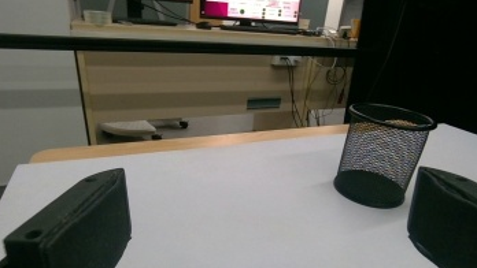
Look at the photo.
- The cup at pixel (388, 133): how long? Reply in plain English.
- Looks like 12.5 cm.
